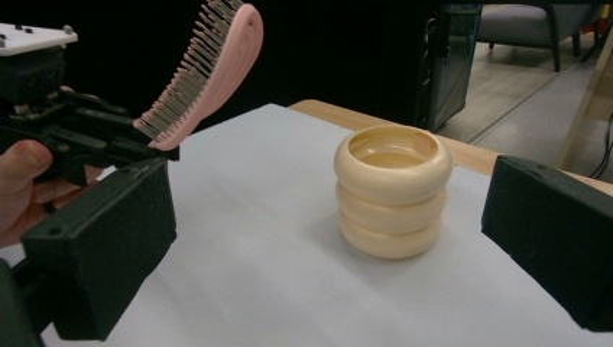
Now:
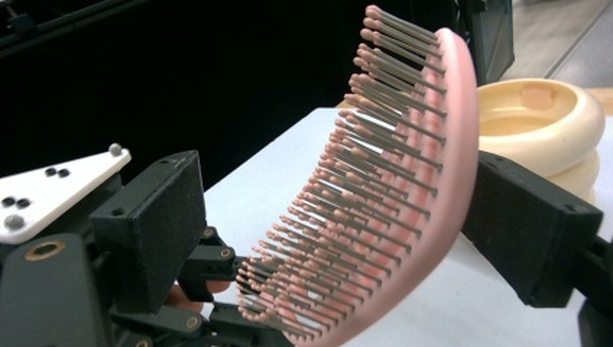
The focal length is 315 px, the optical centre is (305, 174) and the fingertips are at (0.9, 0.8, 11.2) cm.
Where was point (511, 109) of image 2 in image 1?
[405, 148]
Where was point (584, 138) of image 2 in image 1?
[431, 181]
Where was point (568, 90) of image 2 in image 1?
[436, 143]
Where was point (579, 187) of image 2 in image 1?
[423, 218]
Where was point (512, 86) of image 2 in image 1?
[409, 131]
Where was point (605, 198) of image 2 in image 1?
[450, 231]
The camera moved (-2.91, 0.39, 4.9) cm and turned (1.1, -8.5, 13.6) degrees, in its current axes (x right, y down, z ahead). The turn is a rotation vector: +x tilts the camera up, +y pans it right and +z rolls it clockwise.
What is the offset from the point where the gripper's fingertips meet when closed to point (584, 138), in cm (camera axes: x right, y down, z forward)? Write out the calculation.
In image 1: (431, 181)
Lens distortion: small
Without the rotation = (431, 181) rotated by (-1.1, 8.5, -13.6) degrees = (487, 150)
Disparity in x = 487 - 584 = -97 px
Pixels from centre = 487 - 305 = 182 px
Depth = (focal length · move right - pixels from centre · move ahead) / disparity = (315 · (-2.91) - 182 · 4.9) / (-97) = (-916.65 - 891.8) / (-97) = -1808.45 / (-97) = 18.6 cm
Right of the camera ≈ 16.7 cm
Down from the camera ≈ -2.2 cm
From the fingertips = (right, down, depth) - fingertips = (16.7, -2.2, 18.6) - (0.9, 0.8, 11.2) = (15.8, -3.0, 7.4) cm
Would closing now pinch that exact spot? no
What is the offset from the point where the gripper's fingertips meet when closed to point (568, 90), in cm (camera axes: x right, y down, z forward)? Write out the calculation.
In image 1: (436, 143)
Lens distortion: small
Without the rotation = (436, 143) rotated by (-1.1, 8.5, -13.6) degrees = (482, 109)
Disparity in x = 482 - 568 = -86 px
Pixels from centre = 482 - 305 = 177 px
Depth = (focal length · move right - pixels from centre · move ahead) / disparity = (315 · (-2.91) - 177 · 4.9) / (-86) = (-916.65 - 867.3) / (-86) = -1783.95 / (-86) = 20.7 cm
Right of the camera ≈ 17.5 cm
Down from the camera ≈ -5.6 cm
From the fingertips = (right, down, depth) - fingertips = (17.5, -5.6, 20.7) - (0.9, 0.8, 11.2) = (16.6, -6.4, 9.5) cm
Would closing now pinch that exact spot? no
